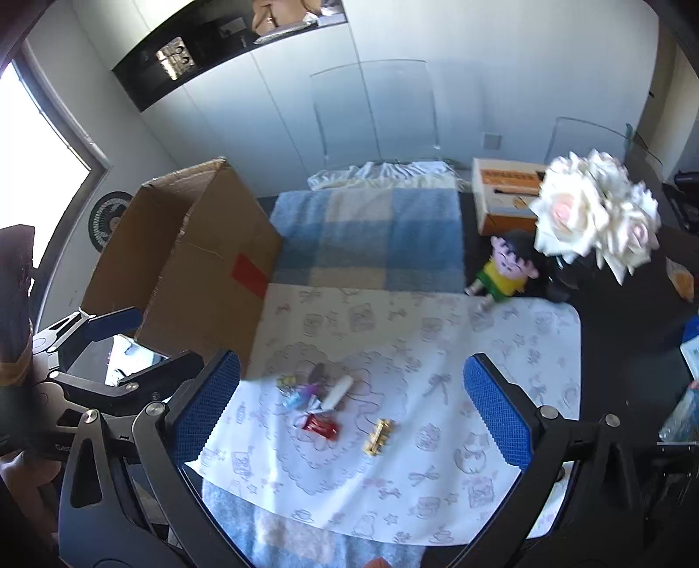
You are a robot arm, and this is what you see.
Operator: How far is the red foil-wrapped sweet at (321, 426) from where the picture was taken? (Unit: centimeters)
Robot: 33.7 cm
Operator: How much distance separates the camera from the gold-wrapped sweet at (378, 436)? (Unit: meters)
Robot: 0.323 m
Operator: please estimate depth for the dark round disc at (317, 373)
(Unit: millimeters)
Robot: 387 mm
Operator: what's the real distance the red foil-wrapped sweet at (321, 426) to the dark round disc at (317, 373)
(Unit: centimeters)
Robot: 8.3 cm
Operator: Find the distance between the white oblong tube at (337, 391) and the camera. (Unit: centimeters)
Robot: 36.3 cm
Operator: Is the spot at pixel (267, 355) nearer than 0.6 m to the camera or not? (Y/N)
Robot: Y
